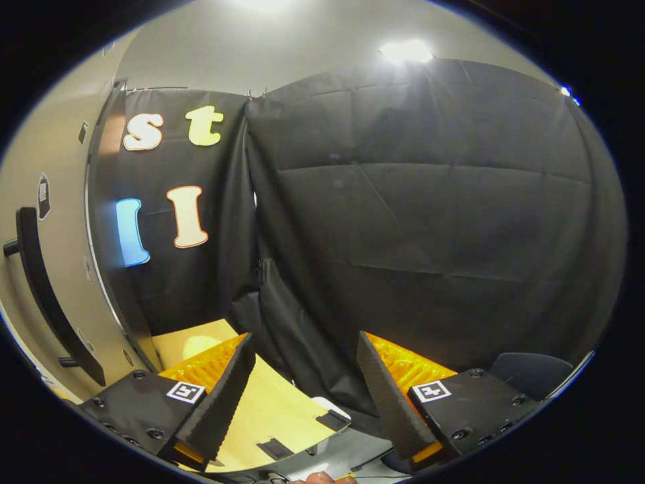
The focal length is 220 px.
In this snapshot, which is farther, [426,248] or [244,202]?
[244,202]

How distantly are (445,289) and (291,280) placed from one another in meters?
0.636

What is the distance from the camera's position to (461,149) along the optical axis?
460mm

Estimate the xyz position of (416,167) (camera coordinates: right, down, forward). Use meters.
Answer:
(0.281, -0.249, 0.550)

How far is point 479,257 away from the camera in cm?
47.8

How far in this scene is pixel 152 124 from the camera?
1.897 feet

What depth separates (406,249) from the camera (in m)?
0.601

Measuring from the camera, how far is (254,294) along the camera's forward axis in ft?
3.338

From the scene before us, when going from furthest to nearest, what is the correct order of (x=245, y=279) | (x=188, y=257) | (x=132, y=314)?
(x=245, y=279)
(x=188, y=257)
(x=132, y=314)

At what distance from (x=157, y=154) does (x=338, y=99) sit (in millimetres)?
795

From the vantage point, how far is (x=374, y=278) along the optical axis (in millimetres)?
667

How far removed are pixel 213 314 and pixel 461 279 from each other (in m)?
1.096

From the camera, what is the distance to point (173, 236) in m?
0.761

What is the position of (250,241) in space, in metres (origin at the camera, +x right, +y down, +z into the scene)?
(-0.346, -0.003, 0.982)

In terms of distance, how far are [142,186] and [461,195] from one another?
3.728 feet

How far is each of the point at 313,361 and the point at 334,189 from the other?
0.929 m

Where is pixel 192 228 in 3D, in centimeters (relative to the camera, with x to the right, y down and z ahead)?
(-58.4, -7.4, 83.3)

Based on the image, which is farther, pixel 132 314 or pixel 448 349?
pixel 448 349

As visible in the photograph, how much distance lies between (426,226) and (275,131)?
759mm

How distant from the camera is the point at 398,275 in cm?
62.0

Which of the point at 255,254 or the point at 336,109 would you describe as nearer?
the point at 336,109

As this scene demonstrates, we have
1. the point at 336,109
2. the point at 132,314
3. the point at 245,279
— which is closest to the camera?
the point at 132,314

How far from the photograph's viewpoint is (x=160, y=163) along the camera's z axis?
0.667 metres
